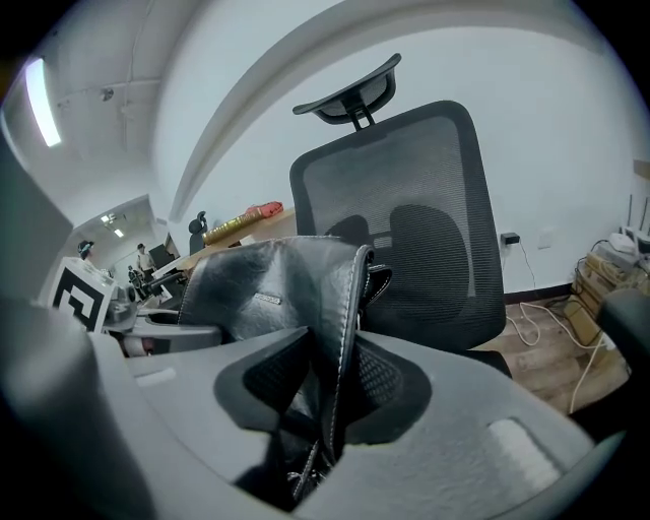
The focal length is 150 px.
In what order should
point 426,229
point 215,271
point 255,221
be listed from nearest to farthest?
point 215,271 → point 426,229 → point 255,221

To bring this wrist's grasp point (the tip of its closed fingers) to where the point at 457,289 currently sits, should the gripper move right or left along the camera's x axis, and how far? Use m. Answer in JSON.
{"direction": "right", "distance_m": 0.238}

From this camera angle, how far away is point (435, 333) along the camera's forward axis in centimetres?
23.9

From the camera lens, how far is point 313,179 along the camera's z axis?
0.447m

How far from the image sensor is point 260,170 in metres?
0.794

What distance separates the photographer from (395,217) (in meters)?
0.287

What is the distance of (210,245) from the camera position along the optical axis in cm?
43.7

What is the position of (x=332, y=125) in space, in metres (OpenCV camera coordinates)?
(0.030, -0.547, 0.521)

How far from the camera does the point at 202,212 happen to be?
1149 mm

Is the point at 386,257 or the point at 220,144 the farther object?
the point at 220,144

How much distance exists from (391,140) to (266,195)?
0.768 meters

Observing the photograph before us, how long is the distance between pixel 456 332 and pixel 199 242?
5.400 feet

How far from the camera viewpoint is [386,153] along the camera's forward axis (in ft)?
1.040

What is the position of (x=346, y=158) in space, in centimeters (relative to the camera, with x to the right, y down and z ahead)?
(6.1, -27.8, 38.9)

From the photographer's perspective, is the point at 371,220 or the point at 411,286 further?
the point at 371,220

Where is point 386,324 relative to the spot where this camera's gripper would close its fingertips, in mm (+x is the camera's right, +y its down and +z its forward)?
(133, 86, 181)

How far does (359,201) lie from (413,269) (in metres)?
0.195

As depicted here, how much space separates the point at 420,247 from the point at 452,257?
0.194ft

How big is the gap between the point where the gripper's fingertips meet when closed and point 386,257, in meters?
0.233

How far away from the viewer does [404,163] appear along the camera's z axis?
28.8 cm

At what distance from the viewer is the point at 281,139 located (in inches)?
25.38

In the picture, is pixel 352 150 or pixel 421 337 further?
pixel 352 150

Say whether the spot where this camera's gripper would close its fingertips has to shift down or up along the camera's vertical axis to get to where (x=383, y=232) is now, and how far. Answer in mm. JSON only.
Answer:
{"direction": "up", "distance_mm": 104}

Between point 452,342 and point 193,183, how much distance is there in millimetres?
2145

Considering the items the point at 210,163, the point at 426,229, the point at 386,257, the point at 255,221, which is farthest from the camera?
the point at 210,163

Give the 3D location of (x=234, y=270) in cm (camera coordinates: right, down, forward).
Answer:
(-10.2, 1.5, 15.6)

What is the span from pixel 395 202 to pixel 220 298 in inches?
13.32
